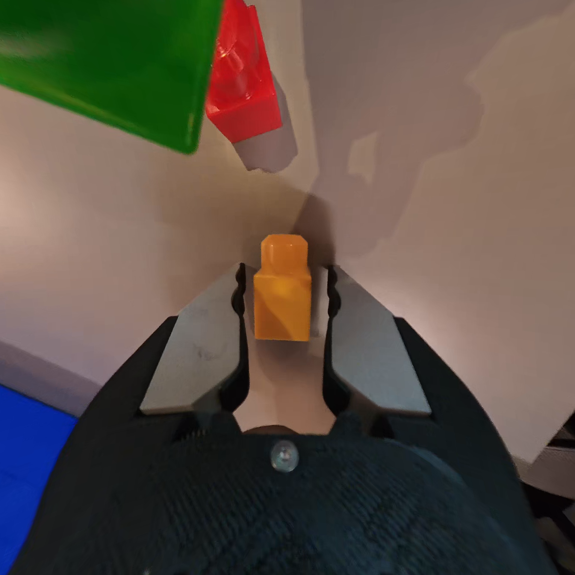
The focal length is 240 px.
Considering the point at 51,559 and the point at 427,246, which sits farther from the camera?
the point at 427,246

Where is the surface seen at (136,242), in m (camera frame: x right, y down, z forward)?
(-0.100, -0.030, 0.160)

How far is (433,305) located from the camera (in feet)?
0.517

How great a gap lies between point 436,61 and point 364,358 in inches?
6.11

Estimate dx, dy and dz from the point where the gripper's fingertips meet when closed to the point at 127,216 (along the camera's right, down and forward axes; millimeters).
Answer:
(-103, -31, 3)

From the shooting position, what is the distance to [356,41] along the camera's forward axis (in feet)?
0.406

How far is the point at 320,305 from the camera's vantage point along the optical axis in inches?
6.43

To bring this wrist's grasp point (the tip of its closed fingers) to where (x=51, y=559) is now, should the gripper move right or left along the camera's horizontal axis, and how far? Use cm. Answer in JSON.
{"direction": "left", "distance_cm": 3.9}

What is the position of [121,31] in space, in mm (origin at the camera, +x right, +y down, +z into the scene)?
(-20, -31, 30)

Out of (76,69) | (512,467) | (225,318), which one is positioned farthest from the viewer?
(225,318)

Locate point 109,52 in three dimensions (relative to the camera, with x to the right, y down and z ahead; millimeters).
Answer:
(-22, -29, 30)

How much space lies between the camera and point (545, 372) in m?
0.164

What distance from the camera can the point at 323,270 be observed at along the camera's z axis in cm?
15.7

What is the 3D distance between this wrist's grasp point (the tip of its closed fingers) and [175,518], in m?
0.125

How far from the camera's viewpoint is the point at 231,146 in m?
0.141

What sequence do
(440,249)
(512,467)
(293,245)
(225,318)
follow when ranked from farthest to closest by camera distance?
(440,249) > (293,245) > (225,318) > (512,467)

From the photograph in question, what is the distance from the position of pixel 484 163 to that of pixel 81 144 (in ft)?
0.771

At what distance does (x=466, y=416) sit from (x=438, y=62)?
6.45 inches

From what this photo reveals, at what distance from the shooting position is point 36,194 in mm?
156

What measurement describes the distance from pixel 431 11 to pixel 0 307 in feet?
1.077

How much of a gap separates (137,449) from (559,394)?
0.830ft

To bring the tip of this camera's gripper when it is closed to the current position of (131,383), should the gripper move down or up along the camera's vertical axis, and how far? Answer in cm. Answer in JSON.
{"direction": "down", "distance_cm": 4.1}

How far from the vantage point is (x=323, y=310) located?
0.164 meters

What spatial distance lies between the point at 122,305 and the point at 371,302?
170mm

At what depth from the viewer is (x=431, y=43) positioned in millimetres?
122

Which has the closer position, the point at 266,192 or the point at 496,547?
the point at 496,547

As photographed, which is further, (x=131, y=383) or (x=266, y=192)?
(x=266, y=192)
